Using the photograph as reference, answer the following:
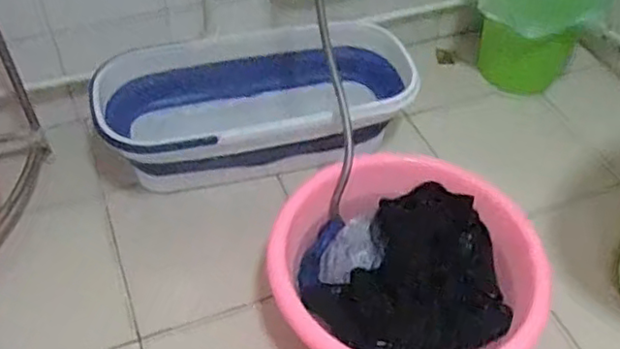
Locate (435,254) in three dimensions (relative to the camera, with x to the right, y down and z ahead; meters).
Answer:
(0.184, 0.117, 0.947)

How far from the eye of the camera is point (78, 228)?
42.07 inches

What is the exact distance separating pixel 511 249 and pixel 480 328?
4.80 inches

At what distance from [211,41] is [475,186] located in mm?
544

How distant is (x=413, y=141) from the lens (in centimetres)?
125.4

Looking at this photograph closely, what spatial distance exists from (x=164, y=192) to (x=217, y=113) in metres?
0.178

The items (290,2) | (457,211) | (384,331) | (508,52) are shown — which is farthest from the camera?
(508,52)

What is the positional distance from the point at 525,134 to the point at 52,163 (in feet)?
3.079

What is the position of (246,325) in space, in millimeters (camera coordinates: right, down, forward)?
(-96, 228, 977)

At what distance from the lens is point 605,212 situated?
3.551 feet

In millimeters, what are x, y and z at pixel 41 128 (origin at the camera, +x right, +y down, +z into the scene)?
(-467, -80, 1112)

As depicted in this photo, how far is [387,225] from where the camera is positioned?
0.980 metres

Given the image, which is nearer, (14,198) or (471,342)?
(471,342)

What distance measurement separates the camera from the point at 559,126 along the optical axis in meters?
1.335

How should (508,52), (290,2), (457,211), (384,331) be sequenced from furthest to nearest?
(508,52)
(290,2)
(457,211)
(384,331)

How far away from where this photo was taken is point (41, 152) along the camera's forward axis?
110.9 centimetres

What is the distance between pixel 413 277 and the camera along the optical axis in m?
0.930

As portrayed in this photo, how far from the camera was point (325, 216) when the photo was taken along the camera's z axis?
0.994 m

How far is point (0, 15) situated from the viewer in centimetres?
98.0

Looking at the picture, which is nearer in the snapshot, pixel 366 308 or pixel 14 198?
pixel 366 308

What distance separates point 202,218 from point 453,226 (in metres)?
0.431

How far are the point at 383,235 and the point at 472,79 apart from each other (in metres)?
0.600

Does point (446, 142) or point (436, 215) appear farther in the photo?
point (446, 142)
